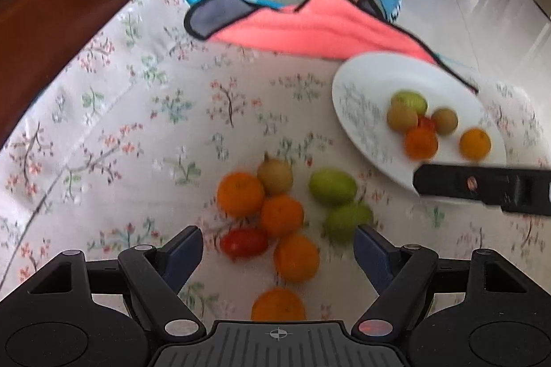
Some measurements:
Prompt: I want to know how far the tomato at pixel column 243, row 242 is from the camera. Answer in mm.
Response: 205 mm, roughly.

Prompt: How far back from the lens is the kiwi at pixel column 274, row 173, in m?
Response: Looks like 0.235 m.

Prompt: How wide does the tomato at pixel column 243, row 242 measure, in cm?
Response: About 2.1 cm across.

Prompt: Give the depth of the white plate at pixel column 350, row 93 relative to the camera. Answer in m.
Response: 0.318 m from the camera.

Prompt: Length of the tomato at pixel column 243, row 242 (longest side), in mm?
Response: 32 mm end to end.

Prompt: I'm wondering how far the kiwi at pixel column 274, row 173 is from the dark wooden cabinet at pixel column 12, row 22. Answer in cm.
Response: It comes to 23.7 cm.

